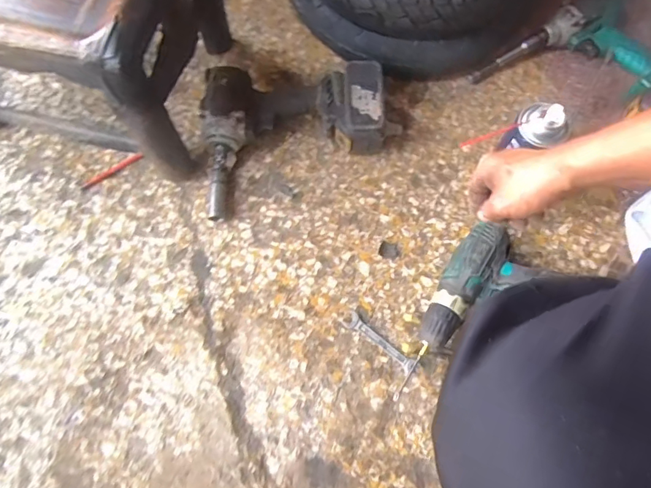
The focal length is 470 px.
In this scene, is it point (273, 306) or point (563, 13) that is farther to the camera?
point (563, 13)

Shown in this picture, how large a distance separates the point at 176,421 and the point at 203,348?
0.09m

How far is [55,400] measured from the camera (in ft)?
1.88

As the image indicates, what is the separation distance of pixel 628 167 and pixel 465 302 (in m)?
0.24

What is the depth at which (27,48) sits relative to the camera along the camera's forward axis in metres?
0.47

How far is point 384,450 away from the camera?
56.1 cm

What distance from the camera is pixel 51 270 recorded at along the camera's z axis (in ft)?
2.03

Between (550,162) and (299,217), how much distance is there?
33.4cm

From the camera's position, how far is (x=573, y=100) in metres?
0.70

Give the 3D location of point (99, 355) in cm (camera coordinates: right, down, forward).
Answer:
(-28.4, 14.0, 58.9)

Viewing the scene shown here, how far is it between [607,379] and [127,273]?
0.56 meters

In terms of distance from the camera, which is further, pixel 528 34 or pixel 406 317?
pixel 528 34

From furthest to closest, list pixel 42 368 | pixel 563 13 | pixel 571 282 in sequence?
pixel 563 13 → pixel 42 368 → pixel 571 282

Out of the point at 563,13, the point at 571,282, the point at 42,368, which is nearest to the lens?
the point at 571,282

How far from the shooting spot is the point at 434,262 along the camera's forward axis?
629 millimetres

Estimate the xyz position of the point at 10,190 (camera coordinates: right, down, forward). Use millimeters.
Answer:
(-437, -73, 648)

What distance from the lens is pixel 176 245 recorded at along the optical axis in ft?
2.08

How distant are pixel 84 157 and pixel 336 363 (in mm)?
456

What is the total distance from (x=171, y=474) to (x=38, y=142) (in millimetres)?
488

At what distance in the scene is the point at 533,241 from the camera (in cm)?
63.6

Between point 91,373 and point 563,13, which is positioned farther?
point 563,13

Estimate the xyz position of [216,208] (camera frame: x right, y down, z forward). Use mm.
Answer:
(-146, -47, 628)

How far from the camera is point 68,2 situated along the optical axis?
1.626 ft
